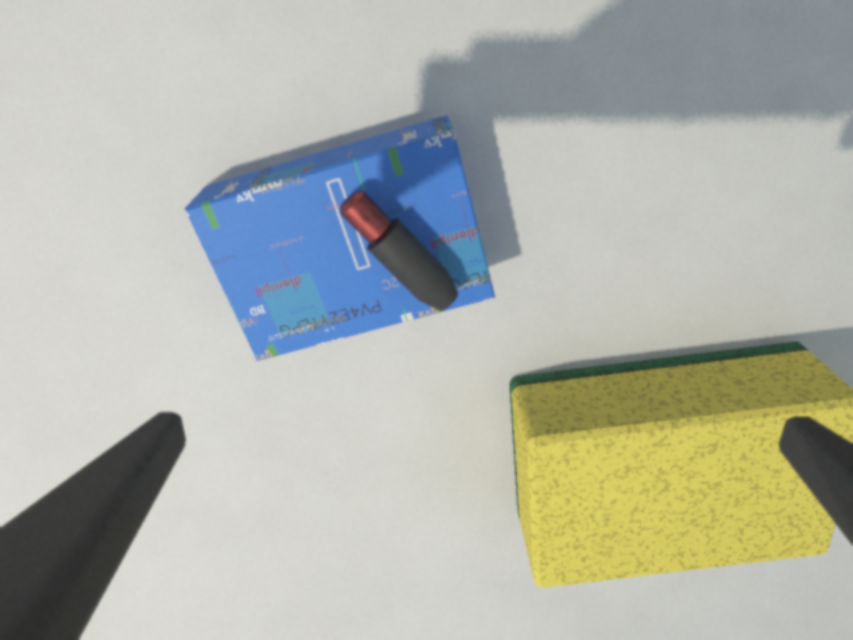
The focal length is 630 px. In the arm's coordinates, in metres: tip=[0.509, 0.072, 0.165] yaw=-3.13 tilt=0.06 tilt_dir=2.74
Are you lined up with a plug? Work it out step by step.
Plug: pixel (400, 252)
Where the gripper would land: (446, 253)
Offset right in the image ≈ -0.014 m
Offset up in the image ≈ 0.005 m
Image right, in the arm's axes = (cos(yaw), sin(yaw)) = (cos(-3.13), sin(-3.13)) = (-1.000, -0.012)
Image up, in the arm's axes = (-sin(yaw), cos(yaw)) = (0.012, -1.000)
Move = offset right × image right + offset up × image up = -0.014 × (-1.000, -0.012) + 0.005 × (0.012, -1.000) = (0.014, -0.005) m
New position = tip + move = (0.509, 0.072) + (0.014, -0.005) = (0.523, 0.067) m
Distance to move = √(0.014² + (-0.005)²) = 0.015 m
Lined up (within 0.02 m)? 0.015 < 0.02, so yes
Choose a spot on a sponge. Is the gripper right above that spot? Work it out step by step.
Sponge: pixel (669, 463)
Where the gripper would land: (446, 253)
Offset right in the image ≈ 0.077 m
Offset up in the image ≈ -0.073 m
Image right, in the arm's axes = (cos(yaw), sin(yaw)) = (cos(-3.13), sin(-3.13)) = (-1.000, -0.012)
Image up, in the arm's axes = (-sin(yaw), cos(yaw)) = (0.012, -1.000)
Move = offset right × image right + offset up × image up = 0.077 × (-1.000, -0.012) + (-0.073) × (0.012, -1.000) = (-0.078, 0.072) m
New position = tip + move = (0.509, 0.072) + (-0.078, 0.072) = (0.431, 0.144) m
Distance to move = √((-0.078)² + 0.072²) = 0.106 m
Lined up (within 0.02 m)? 0.106 ≥ 0.02, so no
